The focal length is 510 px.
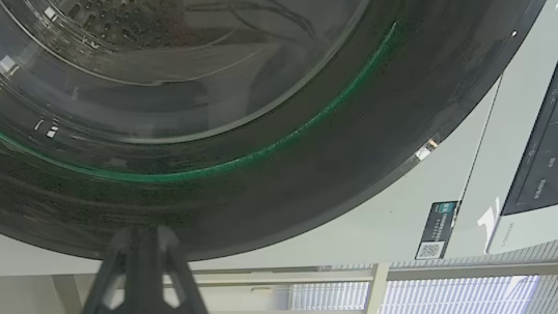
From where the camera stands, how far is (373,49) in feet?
1.234

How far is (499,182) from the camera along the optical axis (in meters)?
0.497

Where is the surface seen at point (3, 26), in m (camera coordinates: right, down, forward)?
(-0.208, -0.103, 0.359)

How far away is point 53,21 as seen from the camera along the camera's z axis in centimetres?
37.2

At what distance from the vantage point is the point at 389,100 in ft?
1.244

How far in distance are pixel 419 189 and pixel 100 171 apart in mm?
276

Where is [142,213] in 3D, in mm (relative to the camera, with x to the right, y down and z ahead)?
(-104, 45, 384)

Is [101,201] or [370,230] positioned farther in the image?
[370,230]

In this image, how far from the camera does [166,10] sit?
1.268 feet

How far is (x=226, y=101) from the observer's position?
40.3 cm

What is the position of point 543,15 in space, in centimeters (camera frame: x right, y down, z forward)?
(18.2, -9.9, 41.7)

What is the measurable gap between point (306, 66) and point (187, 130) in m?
0.100

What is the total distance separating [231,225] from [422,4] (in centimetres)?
19.4

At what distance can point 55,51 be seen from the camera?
37.9cm

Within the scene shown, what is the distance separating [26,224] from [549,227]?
48.1 centimetres

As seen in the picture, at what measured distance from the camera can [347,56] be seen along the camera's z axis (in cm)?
38.0

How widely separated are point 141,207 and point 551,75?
0.329 meters

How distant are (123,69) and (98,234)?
135 millimetres

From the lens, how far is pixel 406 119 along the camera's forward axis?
38.0 cm
